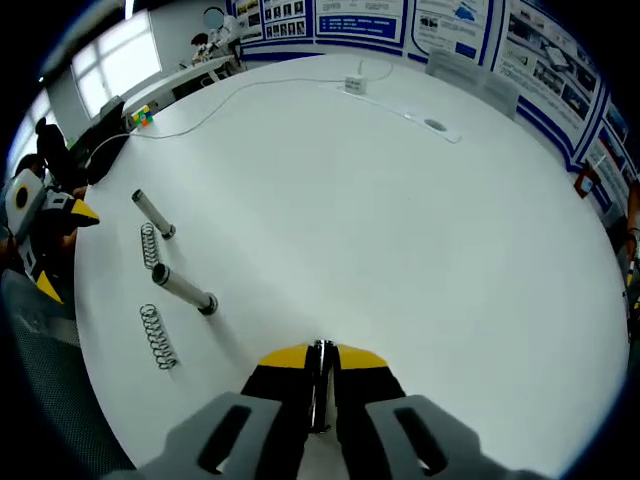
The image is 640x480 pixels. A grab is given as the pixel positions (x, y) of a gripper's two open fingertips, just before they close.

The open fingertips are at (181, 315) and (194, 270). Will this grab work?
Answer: Yes

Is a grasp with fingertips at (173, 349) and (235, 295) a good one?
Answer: No

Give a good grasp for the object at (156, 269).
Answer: [[179, 270], [200, 316]]

